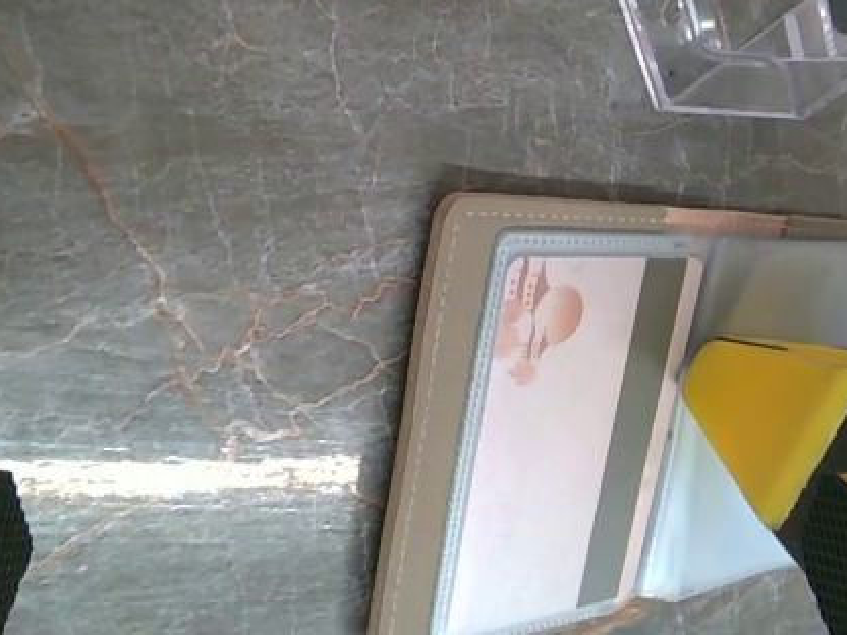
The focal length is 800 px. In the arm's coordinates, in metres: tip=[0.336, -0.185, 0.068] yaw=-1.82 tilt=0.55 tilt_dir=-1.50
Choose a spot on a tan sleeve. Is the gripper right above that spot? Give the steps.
Tan sleeve: pixel (414, 499)
Spot straight below the gripper: (253, 334)
Gap right in the picture ≈ 0.028 m
Gap up in the picture ≈ -0.040 m
Picture right, in the arm's axes = (cos(yaw), sin(yaw)) = (cos(-1.82), sin(-1.82)) = (-0.247, -0.969)
Picture up, in the arm's axes = (-sin(yaw), cos(yaw)) = (0.969, -0.247)
Move = gap right × picture right + gap up × picture up = 0.028 × (-0.247, -0.969) + (-0.040) × (0.969, -0.247) = (-0.046, -0.017) m
Goal = tip + move = (0.336, -0.185) + (-0.046, -0.017) = (0.290, -0.202) m
Length of the move = √((-0.046)² + (-0.017)²) = 0.049 m
Lined up (within 0.02 m)? 0.049 ≥ 0.02, so no
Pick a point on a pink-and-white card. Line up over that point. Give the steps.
Pink-and-white card: pixel (554, 436)
Spot straight below the gripper: (253, 334)
Gap right in the picture ≈ 0.062 m
Gap up in the picture ≈ -0.035 m
Picture right, in the arm's axes = (cos(yaw), sin(yaw)) = (cos(-1.82), sin(-1.82)) = (-0.247, -0.969)
Picture up, in the arm's axes = (-sin(yaw), cos(yaw)) = (0.969, -0.247)
Move = gap right × picture right + gap up × picture up = 0.062 × (-0.247, -0.969) + (-0.035) × (0.969, -0.247) = (-0.049, -0.051) m
Goal = tip + move = (0.336, -0.185) + (-0.049, -0.051) = (0.287, -0.236) m
Length of the move = √((-0.049)² + (-0.051)²) = 0.071 m
Lined up before the move (within 0.02 m)? 0.071 ≥ 0.02, so no
